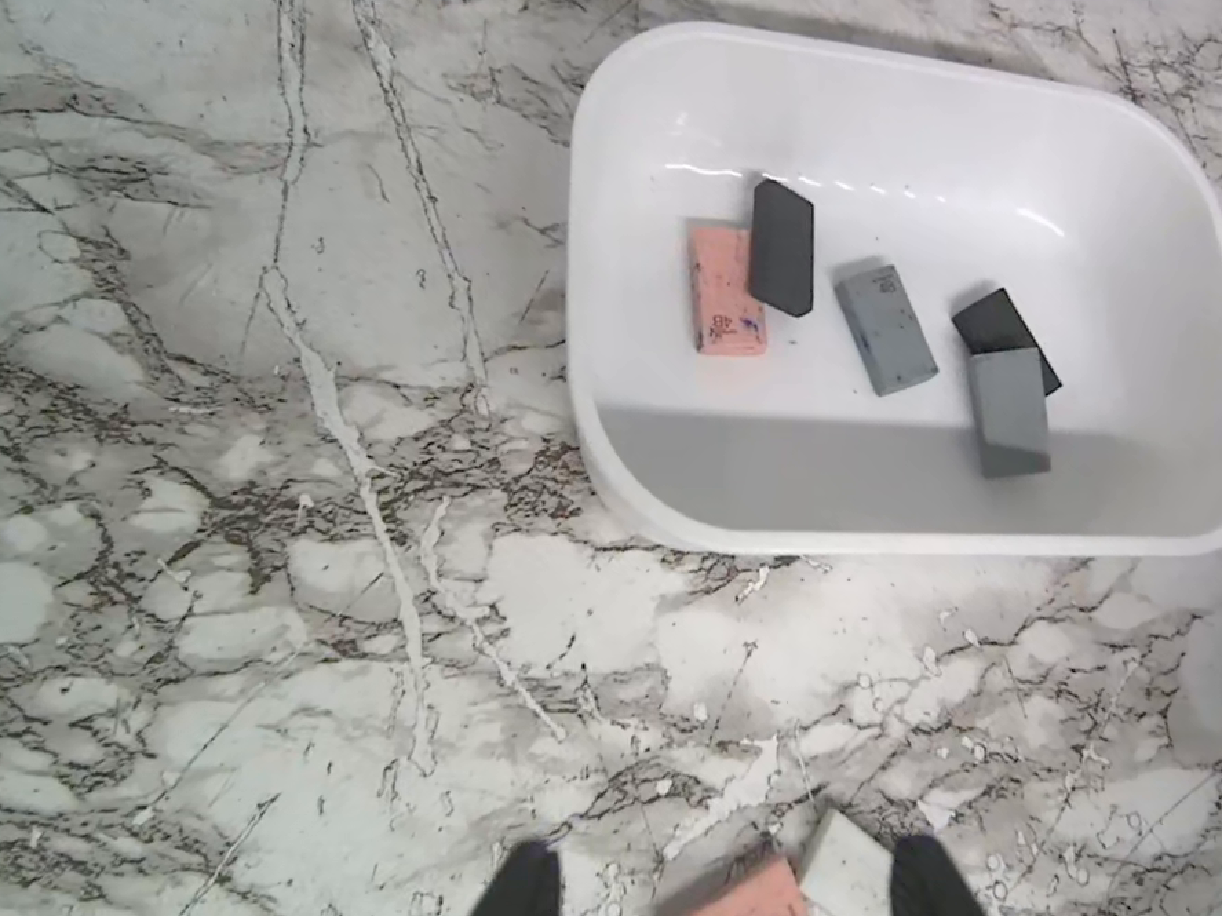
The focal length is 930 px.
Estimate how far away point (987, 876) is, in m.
0.301
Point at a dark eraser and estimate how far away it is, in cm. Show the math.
Pixel: (779, 274)
Opposite edges: (780, 311), (786, 185)
Span in pixels = sqrt((786 - 780)^2 + (311 - 185)^2) = 126 px
Physical span ≈ 4.5 cm
Distance from the camera = focal length * physical span / span in pixels = 930 * 4.5 / 126 = 33.2 cm
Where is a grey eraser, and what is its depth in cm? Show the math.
Pixel: (870, 291)
Opposite edges: (862, 269), (908, 385)
Span in pixels = sqrt((908 - 862)^2 + (385 - 269)^2) = 125 px
Physical span ≈ 4.4 cm
Distance from the camera = focal length * physical span / span in pixels = 930 * 4.4 / 125 = 32.7 cm
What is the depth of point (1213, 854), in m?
0.327
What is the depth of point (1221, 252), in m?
0.332
